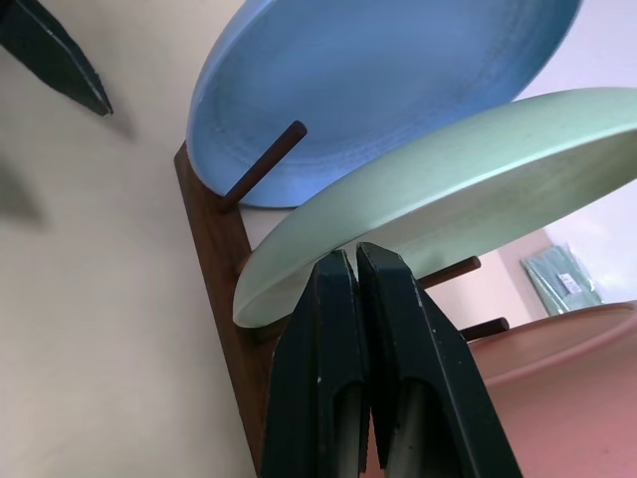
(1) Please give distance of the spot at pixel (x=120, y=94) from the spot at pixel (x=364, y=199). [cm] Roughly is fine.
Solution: about 20 cm
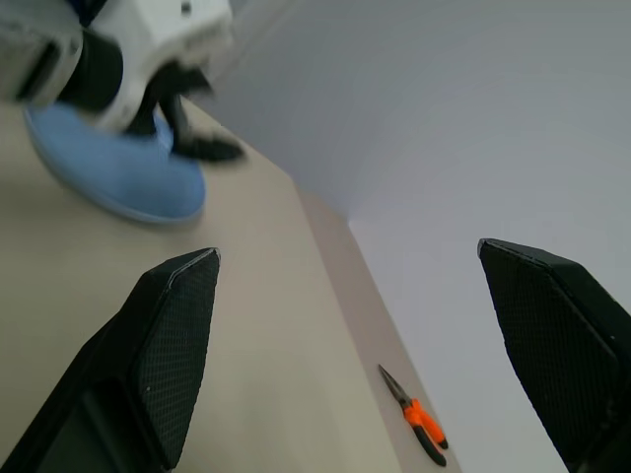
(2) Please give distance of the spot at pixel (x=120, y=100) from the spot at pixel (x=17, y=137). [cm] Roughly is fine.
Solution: about 14 cm
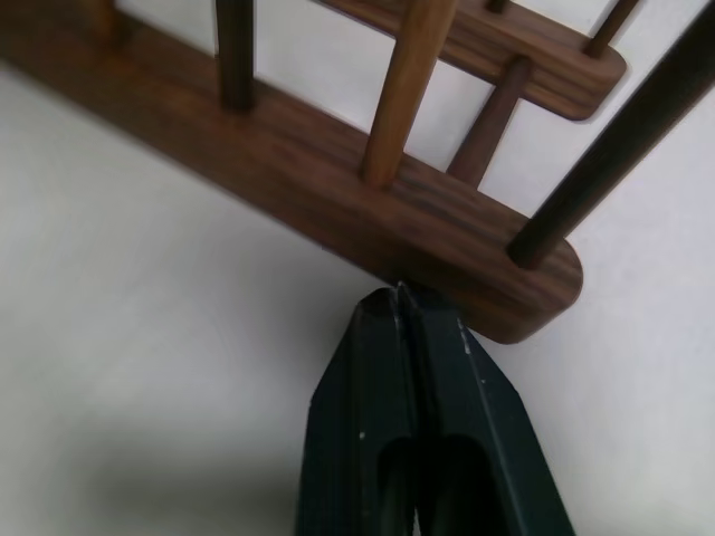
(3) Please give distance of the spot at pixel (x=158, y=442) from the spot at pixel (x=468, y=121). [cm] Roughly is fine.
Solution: about 13 cm
